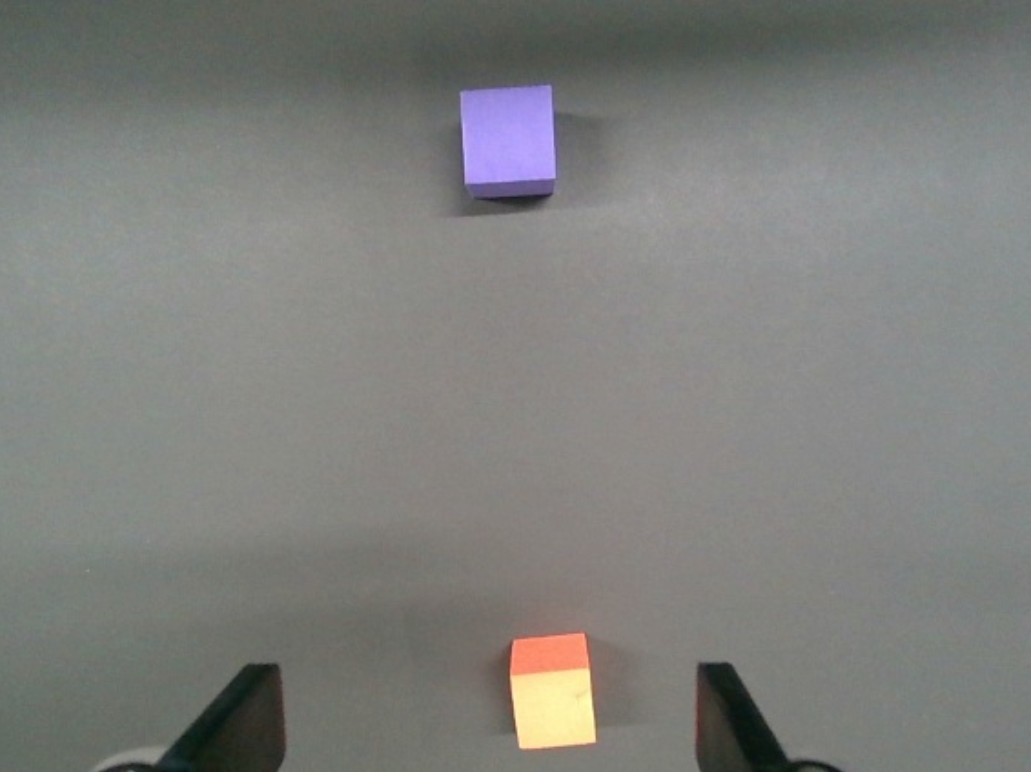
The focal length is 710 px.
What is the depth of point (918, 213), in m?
0.53
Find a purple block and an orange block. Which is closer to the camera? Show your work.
Purple block: at (507, 122), depth ~ 46.8 cm
Orange block: at (551, 690), depth ~ 53.2 cm
Compare the depths: 46.8 < 53.2
Answer: purple block
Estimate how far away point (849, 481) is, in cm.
56.0
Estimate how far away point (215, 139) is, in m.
0.53
